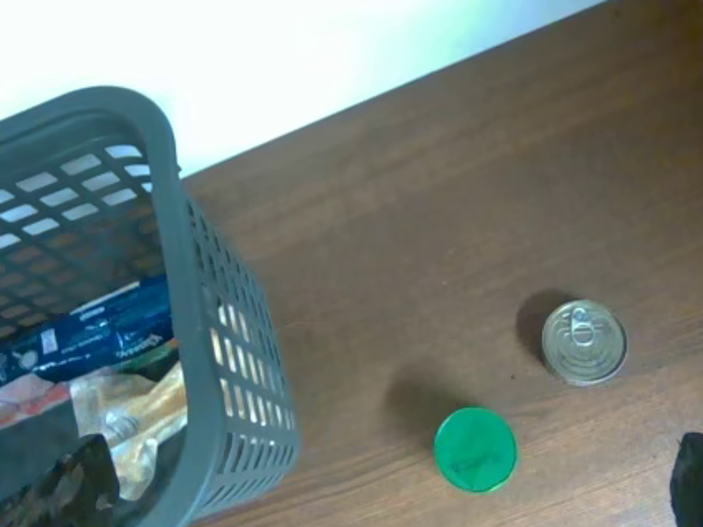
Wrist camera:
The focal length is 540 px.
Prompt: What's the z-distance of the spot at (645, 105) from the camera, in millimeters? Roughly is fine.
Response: Somewhere near 577mm.

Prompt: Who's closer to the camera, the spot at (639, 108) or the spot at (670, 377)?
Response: The closer one is the spot at (670, 377).

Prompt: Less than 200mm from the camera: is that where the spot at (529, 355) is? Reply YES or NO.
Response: NO.

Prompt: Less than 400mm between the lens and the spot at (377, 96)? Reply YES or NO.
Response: NO.

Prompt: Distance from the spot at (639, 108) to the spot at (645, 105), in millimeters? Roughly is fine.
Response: I'd say 9mm.

